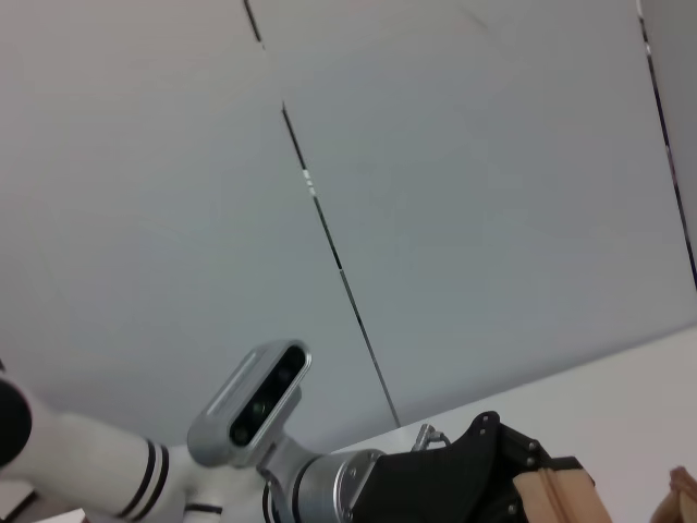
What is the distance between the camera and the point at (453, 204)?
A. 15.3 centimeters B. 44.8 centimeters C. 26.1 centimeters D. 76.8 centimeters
D.
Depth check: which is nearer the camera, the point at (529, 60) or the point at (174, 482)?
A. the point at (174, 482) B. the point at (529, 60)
A.
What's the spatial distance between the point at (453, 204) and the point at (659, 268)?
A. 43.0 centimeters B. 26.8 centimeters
B.
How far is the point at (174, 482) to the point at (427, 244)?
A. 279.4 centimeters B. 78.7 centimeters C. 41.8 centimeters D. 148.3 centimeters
C.
